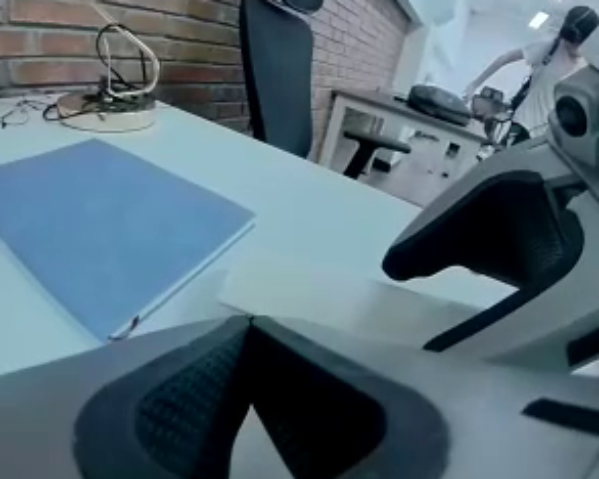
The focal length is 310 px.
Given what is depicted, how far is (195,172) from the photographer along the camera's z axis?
30.1cm

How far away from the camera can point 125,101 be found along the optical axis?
0.355 m

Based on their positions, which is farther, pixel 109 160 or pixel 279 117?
pixel 279 117

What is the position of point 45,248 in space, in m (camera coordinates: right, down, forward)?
(-0.151, 0.013, 0.151)

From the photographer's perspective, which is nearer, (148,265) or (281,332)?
(281,332)

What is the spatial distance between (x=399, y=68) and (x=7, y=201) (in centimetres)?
298.6

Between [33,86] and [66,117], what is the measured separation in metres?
0.257

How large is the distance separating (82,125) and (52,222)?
225 millimetres

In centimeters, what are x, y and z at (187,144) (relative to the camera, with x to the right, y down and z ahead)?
(-14.5, -12.0, 36.5)

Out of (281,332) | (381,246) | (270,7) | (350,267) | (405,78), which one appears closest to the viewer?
(281,332)

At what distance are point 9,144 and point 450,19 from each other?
10.378ft

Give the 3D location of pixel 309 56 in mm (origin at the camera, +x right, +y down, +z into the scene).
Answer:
(50, -607, 916)

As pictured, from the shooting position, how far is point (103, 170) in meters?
0.234

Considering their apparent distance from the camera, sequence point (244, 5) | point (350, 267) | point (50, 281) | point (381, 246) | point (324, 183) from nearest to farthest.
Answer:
1. point (50, 281)
2. point (350, 267)
3. point (381, 246)
4. point (324, 183)
5. point (244, 5)

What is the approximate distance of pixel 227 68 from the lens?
0.824 m

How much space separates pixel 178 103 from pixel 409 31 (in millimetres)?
2511

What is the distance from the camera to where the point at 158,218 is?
0.208 metres

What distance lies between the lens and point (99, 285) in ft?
0.482

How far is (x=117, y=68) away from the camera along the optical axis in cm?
53.0

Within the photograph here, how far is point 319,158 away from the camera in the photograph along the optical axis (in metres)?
1.803

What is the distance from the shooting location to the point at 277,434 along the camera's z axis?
106mm

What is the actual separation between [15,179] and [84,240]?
10.9 cm

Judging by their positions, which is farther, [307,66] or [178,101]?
[307,66]
